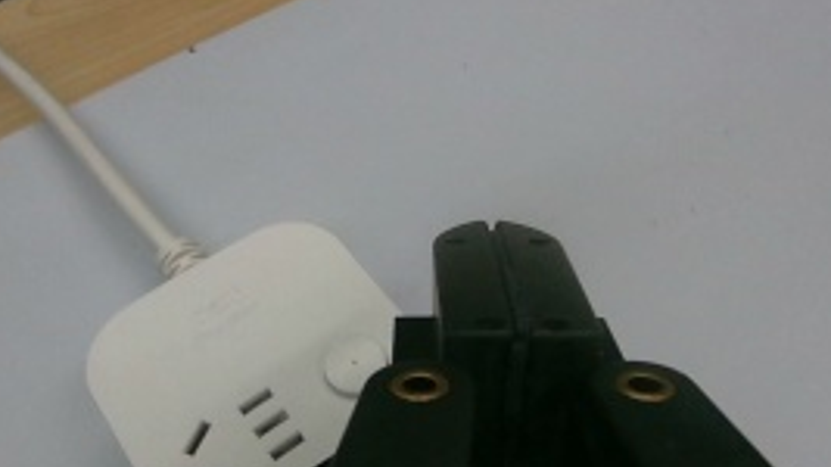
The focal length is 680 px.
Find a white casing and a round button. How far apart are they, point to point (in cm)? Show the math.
White casing: at (241, 353), depth ≈ 15.4 cm
Round button: at (356, 356), depth ≈ 15.3 cm
Offset in the image plane ≈ 2.6 cm
Depth offset = 15.4 − 15.3 = 0.1 cm
Distance = √(offset in the image plane² + depth offset²) = √(2.6² + 0.1²) = 2.6 cm
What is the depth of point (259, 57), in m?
0.243
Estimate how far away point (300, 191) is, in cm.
21.5
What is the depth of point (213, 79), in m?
0.238
